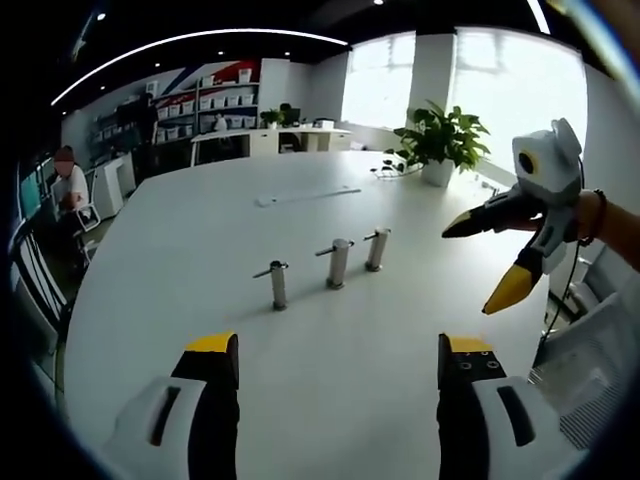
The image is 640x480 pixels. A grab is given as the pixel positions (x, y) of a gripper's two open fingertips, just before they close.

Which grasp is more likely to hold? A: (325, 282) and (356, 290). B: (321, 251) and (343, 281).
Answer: B

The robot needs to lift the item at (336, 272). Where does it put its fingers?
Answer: [[323, 261], [350, 268]]

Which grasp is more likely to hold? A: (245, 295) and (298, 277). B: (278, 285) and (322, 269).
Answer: A

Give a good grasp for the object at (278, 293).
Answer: [[242, 291], [303, 282]]

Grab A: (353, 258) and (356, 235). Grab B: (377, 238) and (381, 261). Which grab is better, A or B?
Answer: B

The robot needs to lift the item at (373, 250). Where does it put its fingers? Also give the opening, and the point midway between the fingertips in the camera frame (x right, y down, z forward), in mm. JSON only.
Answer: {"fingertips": [[363, 242], [389, 253]], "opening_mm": 43, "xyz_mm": [62, 7, 302]}

